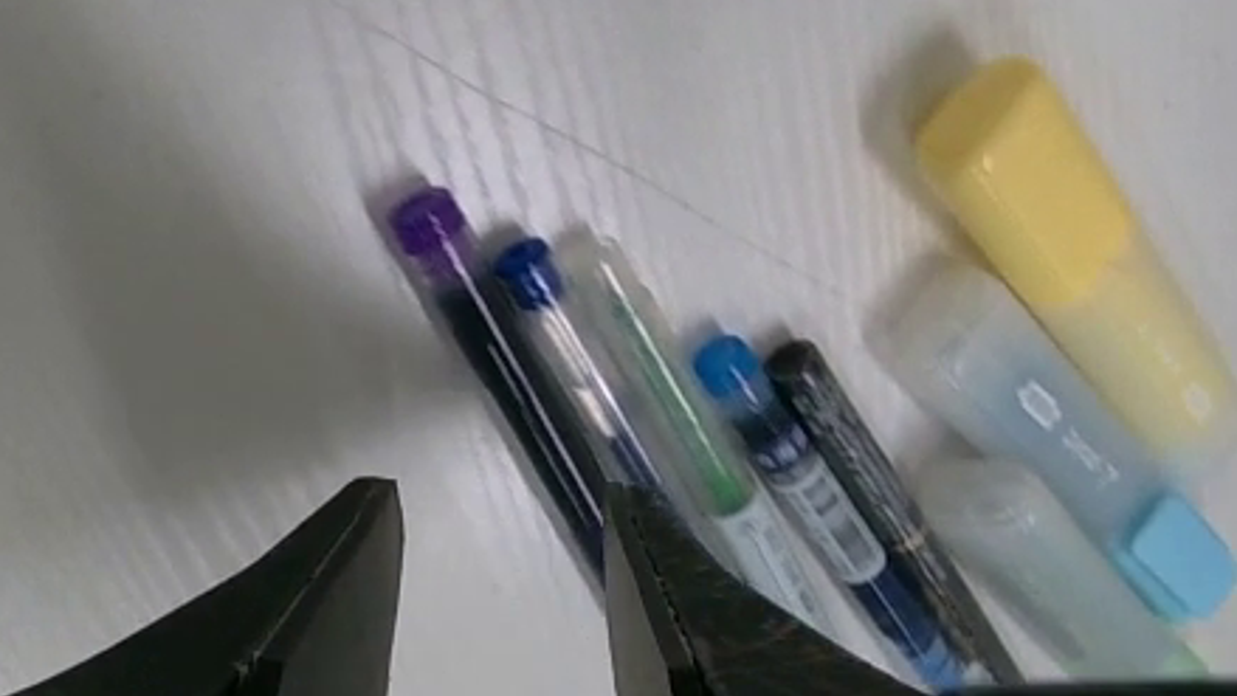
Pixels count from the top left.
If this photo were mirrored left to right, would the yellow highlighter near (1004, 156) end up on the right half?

no

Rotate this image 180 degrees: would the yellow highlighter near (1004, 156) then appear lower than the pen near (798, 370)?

yes

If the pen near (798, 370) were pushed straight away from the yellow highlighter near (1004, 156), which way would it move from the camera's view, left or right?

left

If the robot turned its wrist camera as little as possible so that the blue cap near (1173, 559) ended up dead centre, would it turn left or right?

right

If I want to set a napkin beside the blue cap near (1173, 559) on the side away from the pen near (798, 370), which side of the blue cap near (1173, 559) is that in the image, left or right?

right

